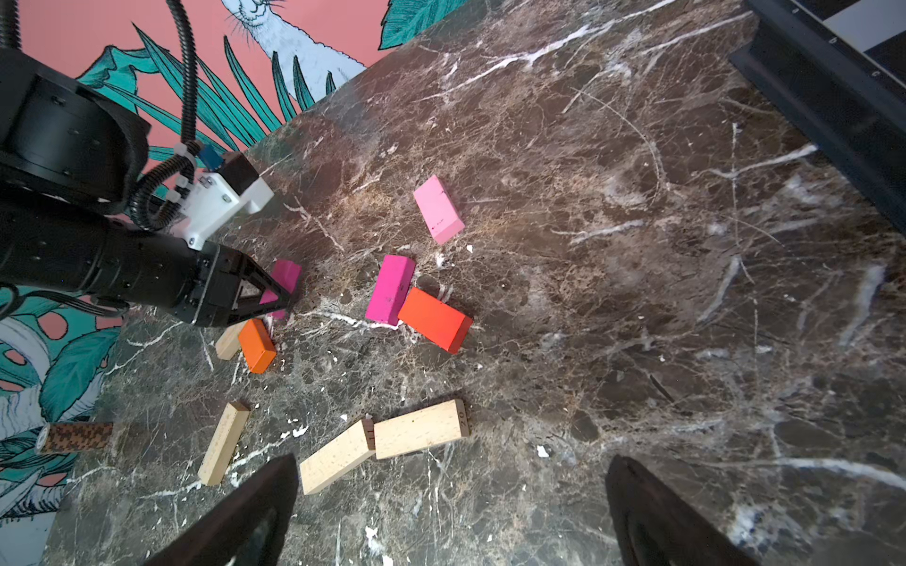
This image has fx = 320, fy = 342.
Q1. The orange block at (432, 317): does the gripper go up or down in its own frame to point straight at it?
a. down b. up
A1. a. down

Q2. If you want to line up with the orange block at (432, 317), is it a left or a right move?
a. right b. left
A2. b. left

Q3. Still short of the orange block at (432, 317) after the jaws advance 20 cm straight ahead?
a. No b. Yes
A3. a. No

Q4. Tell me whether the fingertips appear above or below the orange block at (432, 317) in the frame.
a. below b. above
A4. a. below

